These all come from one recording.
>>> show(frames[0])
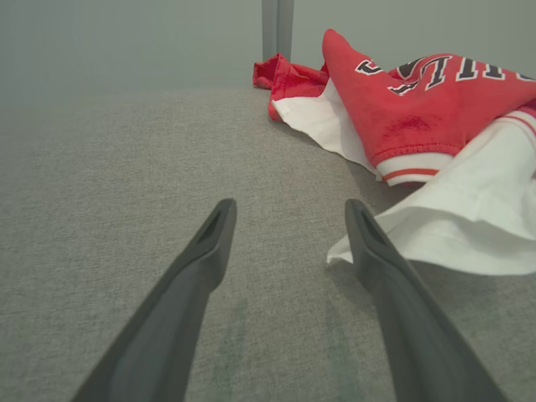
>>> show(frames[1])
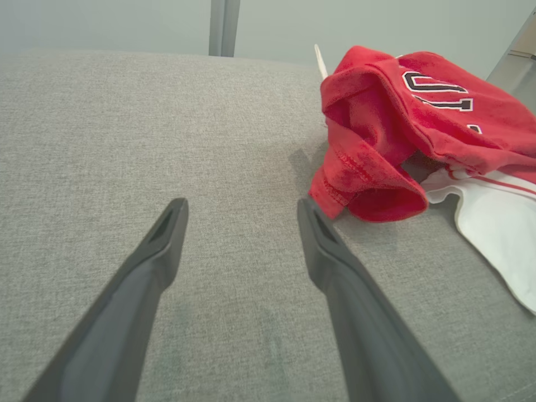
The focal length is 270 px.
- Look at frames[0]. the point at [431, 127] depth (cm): 15
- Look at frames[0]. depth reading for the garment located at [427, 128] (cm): 16
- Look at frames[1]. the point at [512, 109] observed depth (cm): 29
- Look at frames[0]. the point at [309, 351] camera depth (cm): 13
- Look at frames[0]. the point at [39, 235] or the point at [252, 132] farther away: point at [252, 132]
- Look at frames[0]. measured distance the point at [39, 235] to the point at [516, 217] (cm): 26
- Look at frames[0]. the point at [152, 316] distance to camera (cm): 6
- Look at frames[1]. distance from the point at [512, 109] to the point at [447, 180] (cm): 12
